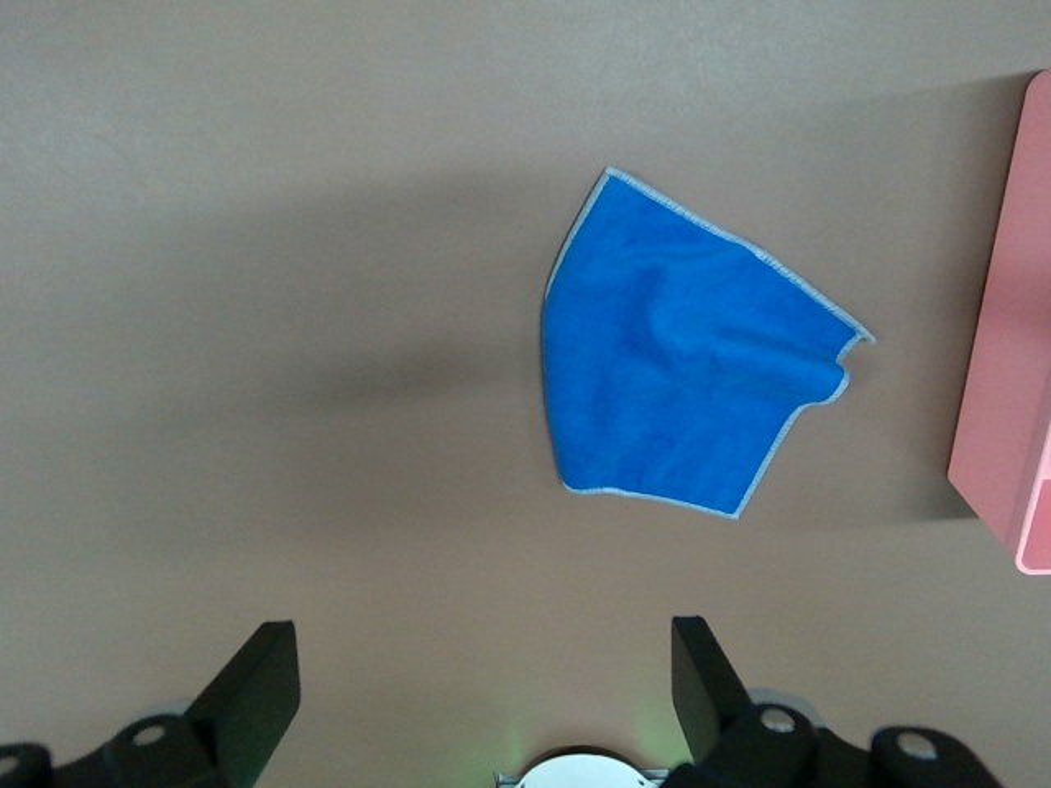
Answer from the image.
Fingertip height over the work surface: 33.0 centimetres
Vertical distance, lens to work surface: 45.5 centimetres
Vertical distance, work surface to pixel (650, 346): 1.5 centimetres
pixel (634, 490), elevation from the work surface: 0.0 centimetres
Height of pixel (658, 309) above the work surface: 1.7 centimetres
